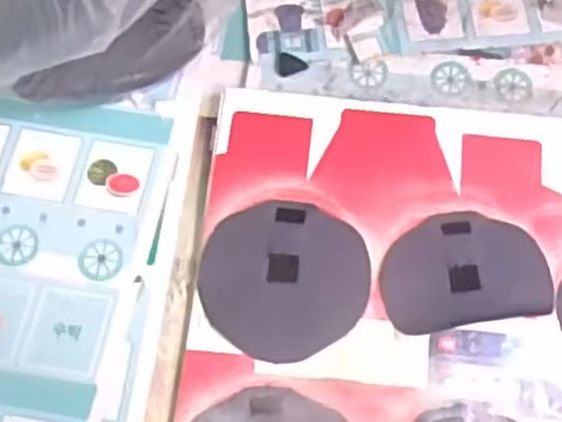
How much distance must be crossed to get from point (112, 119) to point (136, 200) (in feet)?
0.300

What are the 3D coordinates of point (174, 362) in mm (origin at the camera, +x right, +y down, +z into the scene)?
(-92, 132, 716)

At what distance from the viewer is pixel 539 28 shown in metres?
0.843

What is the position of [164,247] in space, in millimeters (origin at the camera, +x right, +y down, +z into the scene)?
(-106, 34, 758)

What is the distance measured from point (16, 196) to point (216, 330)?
0.777 ft

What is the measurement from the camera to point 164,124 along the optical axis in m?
0.808

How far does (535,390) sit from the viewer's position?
69.0cm

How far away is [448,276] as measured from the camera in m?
0.727

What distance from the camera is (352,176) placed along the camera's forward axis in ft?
2.530

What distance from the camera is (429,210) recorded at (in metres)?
0.752

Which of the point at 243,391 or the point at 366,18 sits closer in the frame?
the point at 243,391

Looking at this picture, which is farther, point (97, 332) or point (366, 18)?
point (366, 18)

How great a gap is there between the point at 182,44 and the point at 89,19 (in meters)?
0.182

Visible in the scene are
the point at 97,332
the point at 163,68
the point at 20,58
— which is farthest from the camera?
the point at 163,68

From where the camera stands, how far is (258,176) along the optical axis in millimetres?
777

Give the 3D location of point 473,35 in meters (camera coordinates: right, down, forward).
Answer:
(0.204, -0.186, 0.842)

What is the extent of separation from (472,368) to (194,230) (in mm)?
281

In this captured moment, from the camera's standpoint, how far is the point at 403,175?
77.3cm

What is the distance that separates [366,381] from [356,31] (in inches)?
14.61

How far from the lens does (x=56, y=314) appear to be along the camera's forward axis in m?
0.734

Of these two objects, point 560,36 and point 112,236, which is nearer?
point 112,236

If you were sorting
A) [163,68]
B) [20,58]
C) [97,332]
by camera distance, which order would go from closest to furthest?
[20,58]
[97,332]
[163,68]

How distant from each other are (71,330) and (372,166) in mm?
312
